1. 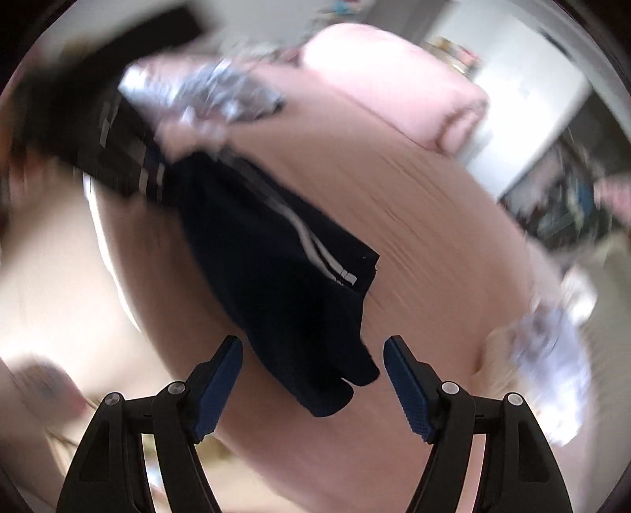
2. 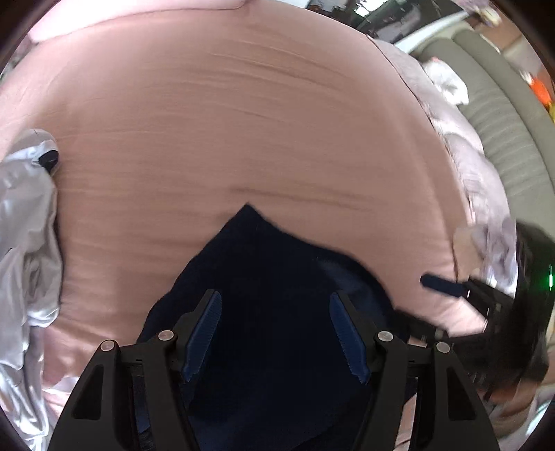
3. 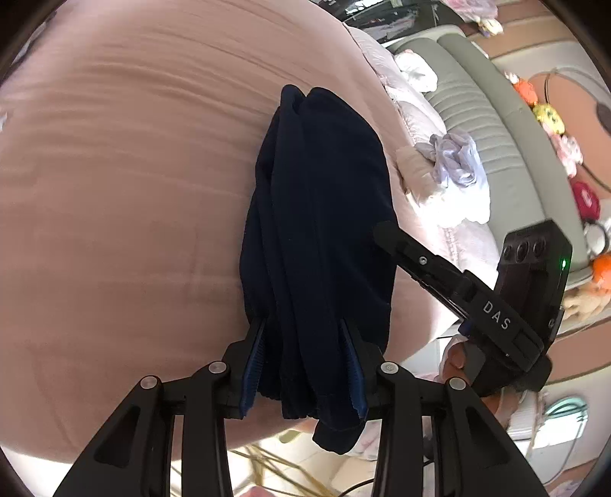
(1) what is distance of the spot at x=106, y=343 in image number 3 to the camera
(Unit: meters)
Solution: 0.084 m
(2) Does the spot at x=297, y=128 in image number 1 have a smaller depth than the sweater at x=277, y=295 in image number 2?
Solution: no
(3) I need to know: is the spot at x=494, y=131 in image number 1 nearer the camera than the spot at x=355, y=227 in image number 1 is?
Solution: no
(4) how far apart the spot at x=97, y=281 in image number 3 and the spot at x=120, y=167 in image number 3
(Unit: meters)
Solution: 0.067 m
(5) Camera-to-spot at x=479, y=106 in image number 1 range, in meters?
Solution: 0.659 m
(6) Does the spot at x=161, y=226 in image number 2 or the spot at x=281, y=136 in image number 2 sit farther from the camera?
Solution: the spot at x=281, y=136 in image number 2
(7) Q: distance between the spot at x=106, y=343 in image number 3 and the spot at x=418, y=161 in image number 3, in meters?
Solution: 0.420 m
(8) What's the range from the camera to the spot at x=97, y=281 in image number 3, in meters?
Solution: 0.087 m
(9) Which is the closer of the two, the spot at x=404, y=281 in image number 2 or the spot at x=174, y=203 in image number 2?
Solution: the spot at x=174, y=203 in image number 2
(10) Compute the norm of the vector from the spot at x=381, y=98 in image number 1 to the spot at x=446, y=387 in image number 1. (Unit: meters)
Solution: 1.020 m
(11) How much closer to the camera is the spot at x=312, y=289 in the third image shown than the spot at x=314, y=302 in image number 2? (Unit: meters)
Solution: 0.081 m
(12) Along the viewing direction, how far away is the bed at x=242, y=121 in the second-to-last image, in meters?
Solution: 0.226 m
